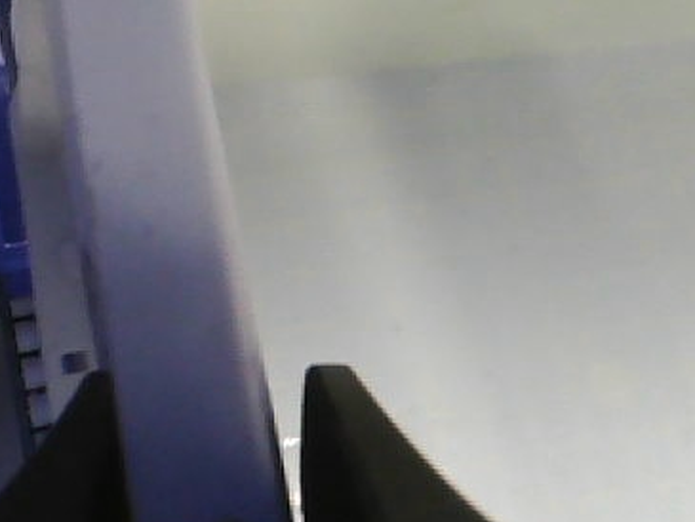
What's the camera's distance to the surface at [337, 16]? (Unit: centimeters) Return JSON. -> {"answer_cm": 30.2}
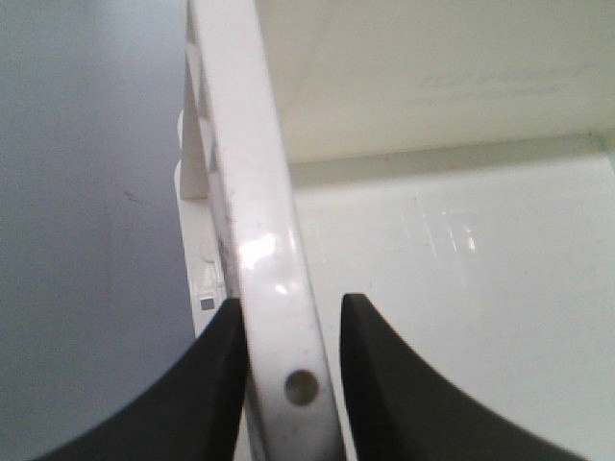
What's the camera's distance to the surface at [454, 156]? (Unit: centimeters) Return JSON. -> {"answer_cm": 38.1}
